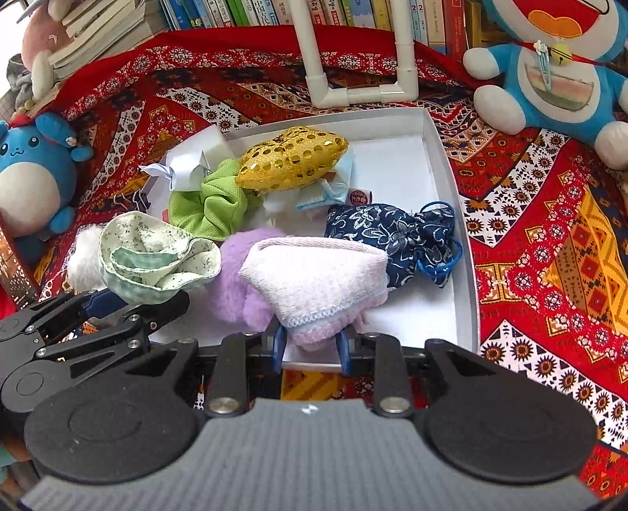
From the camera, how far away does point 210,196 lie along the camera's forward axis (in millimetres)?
214

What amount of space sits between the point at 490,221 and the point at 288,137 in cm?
17.0

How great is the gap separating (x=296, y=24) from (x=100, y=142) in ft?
1.166

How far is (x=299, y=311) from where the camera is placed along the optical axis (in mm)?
120

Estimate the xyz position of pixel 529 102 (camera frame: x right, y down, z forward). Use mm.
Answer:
(228, -154, 210)

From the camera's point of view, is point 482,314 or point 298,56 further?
point 298,56

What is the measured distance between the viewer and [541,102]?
19.9cm

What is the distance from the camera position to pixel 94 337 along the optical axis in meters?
0.117

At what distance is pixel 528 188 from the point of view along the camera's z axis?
8.18 inches

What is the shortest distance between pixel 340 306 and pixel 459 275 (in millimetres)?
92

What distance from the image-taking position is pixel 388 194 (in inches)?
9.22

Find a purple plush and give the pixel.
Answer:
[236,283]

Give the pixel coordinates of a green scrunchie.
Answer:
[212, 208]

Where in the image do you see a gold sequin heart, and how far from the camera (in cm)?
(291,157), 19.6 cm

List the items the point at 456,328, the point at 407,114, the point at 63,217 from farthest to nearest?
the point at 63,217 > the point at 407,114 > the point at 456,328

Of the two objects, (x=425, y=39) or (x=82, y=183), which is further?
(x=82, y=183)

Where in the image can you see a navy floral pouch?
(393, 232)

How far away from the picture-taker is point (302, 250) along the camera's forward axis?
0.135 meters

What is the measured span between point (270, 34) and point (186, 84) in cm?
12.3

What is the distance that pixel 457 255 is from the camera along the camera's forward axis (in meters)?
0.161

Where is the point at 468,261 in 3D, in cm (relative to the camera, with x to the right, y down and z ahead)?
(9.2, 0.6, 15.3)
